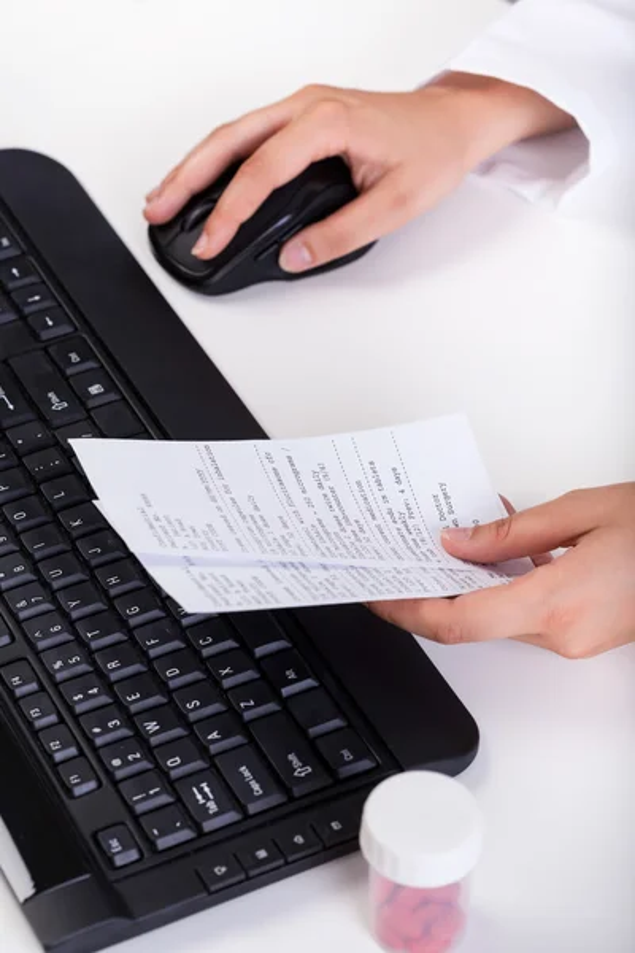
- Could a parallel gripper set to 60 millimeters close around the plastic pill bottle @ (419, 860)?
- Yes.
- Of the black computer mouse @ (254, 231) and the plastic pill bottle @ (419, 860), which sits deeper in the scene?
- Probably the black computer mouse.
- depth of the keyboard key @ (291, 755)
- Depth: 847 millimeters.
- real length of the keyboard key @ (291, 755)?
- I make the keyboard key @ (291, 755) about 35 millimeters.
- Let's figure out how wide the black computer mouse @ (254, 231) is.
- roughly 60 millimeters
